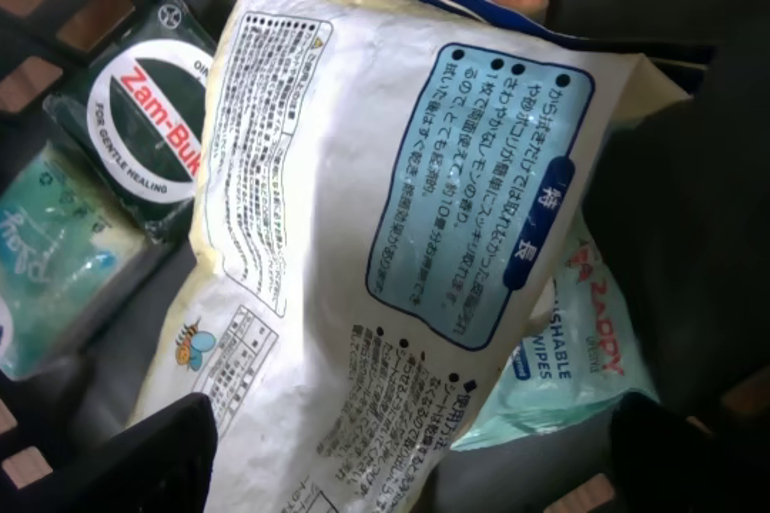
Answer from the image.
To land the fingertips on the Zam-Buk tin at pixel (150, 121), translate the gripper 9 cm to the left, 4 cm up and 9 cm forward.
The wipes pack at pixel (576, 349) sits 7 cm from the gripper's fingertips.
